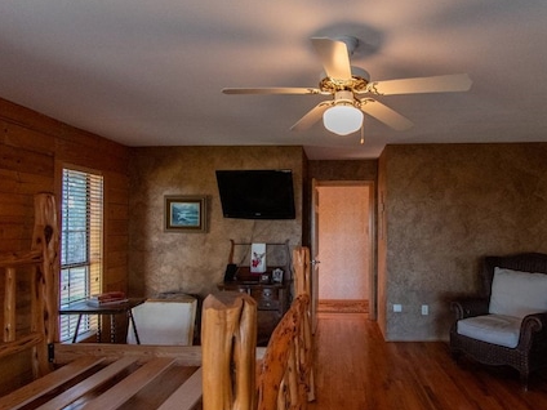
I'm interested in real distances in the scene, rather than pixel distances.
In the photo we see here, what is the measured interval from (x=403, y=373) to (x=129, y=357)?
7.76 ft

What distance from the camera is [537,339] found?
3.00 m

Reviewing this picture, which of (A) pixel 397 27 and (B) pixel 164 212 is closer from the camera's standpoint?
(A) pixel 397 27

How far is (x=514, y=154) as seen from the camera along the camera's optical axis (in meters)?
4.31

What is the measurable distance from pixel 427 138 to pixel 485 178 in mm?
899

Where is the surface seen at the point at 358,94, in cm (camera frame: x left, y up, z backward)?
(-53, 68, -239)

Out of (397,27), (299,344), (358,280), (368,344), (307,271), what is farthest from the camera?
(358,280)

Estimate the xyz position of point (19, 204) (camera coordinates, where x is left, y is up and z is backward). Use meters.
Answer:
(2.00, -0.01, -3.40)

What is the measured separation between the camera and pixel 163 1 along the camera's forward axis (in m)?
1.81

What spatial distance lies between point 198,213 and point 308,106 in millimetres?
2265

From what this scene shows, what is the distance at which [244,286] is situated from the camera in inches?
175

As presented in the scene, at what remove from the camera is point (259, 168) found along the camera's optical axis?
4801 mm

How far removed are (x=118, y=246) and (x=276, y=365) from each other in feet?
12.6

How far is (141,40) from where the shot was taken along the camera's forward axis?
2.20 meters

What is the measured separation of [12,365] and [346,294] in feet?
17.0

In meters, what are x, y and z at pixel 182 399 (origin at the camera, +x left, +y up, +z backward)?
(0.47, -1.03, -2.08)

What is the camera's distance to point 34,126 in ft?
11.9

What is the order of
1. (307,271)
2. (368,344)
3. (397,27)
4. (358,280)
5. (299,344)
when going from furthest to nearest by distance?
1. (358,280)
2. (368,344)
3. (307,271)
4. (299,344)
5. (397,27)

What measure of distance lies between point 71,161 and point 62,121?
14.8 inches

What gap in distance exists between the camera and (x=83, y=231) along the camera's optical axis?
4.23 metres

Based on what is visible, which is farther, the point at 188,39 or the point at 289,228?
the point at 289,228

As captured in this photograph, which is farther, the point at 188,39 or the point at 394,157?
the point at 394,157

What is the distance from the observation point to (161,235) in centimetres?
498
